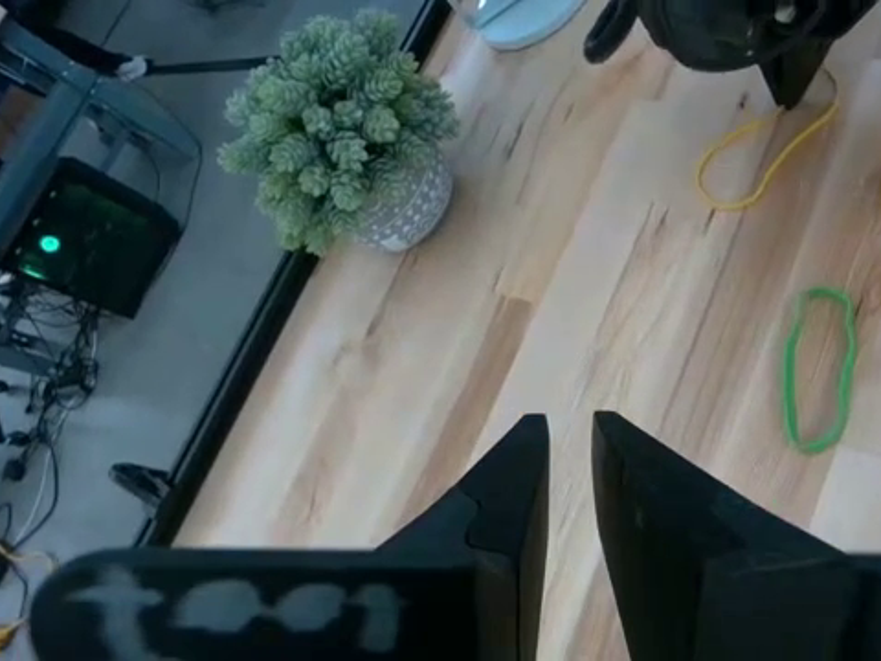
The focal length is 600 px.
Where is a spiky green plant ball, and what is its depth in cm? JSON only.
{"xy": [338, 111], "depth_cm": 34.1}
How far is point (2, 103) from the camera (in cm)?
316.1
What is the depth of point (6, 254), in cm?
212.1
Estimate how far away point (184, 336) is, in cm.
217.5
